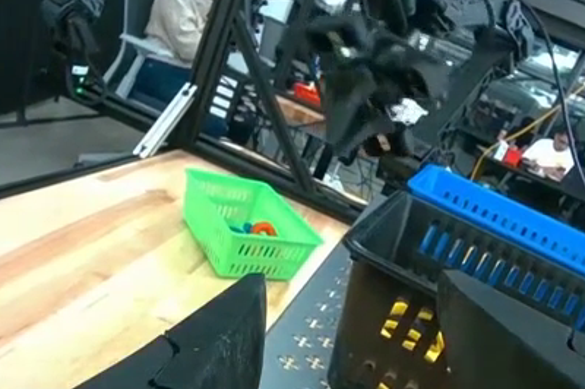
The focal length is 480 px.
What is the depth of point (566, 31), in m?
4.18
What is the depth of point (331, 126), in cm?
48.7
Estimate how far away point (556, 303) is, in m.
0.21
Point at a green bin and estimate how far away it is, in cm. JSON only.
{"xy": [230, 201], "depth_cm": 57.9}
